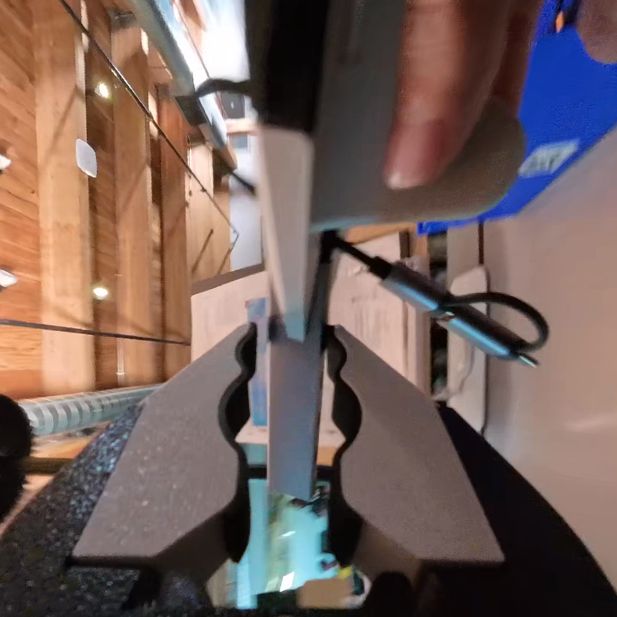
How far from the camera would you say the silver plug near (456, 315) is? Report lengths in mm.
127 millimetres
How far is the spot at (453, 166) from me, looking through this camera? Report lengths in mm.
98 millimetres
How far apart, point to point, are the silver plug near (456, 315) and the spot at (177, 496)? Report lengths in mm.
96 millimetres
